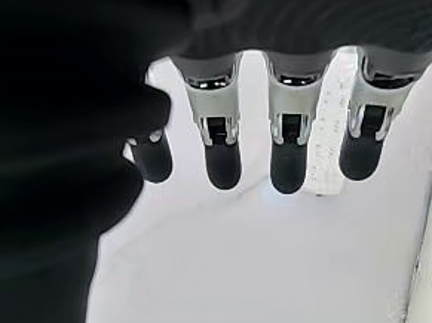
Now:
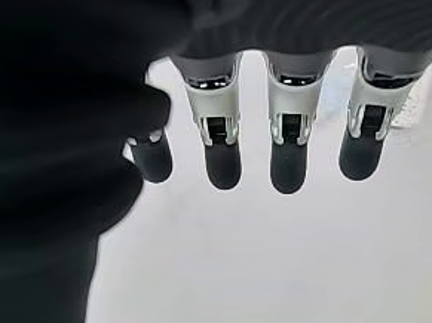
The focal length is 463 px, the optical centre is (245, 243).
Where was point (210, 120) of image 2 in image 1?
on the gripper
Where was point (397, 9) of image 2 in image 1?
on the gripper
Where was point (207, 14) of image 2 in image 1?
on the gripper
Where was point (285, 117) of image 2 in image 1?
on the gripper
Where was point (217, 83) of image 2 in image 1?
on the gripper
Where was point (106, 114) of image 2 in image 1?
on the gripper
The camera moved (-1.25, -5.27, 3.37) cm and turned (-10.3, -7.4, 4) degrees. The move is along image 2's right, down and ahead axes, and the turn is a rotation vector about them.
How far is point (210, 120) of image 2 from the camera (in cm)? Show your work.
Same point in image 1: it moves with the camera, so can't triangulate
Depth ≈ 16.3 cm
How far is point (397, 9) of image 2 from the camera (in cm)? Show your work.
Same point in image 1: it moves with the camera, so can't triangulate
Depth ≈ 7.5 cm
